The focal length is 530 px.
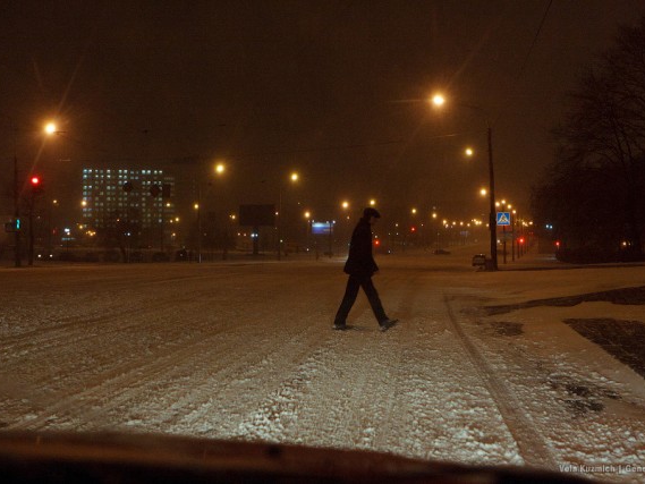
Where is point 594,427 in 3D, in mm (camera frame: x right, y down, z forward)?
(2200, 1504, 4197)

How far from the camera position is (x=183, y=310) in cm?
1119

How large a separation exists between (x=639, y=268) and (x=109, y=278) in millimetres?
22170

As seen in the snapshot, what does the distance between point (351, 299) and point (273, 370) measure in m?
2.63

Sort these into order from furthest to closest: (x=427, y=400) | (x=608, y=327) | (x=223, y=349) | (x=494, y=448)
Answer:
(x=608, y=327), (x=223, y=349), (x=427, y=400), (x=494, y=448)

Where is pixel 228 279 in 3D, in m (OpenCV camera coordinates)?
(-3.53, 1.41, 19.82)

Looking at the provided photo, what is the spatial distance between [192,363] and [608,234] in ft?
126

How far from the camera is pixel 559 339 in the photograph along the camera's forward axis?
25.7 ft

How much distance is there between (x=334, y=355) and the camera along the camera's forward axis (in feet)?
22.7

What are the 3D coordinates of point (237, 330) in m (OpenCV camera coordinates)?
(-1.42, 1.48, 8.82)

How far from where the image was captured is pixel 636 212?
35.7m

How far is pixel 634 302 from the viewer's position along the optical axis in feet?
37.1

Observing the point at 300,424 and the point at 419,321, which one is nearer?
the point at 300,424

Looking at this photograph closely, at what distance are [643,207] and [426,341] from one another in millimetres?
34296

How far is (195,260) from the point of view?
56.4 metres

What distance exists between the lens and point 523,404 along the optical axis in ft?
15.8

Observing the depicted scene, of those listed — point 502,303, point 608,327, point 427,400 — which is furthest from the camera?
point 502,303

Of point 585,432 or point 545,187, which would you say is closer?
point 585,432

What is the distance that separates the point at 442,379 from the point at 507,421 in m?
1.42

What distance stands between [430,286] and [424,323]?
8779 millimetres

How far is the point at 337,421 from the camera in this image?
14.3ft

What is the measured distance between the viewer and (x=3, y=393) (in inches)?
205

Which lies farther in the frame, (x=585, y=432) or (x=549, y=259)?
(x=549, y=259)
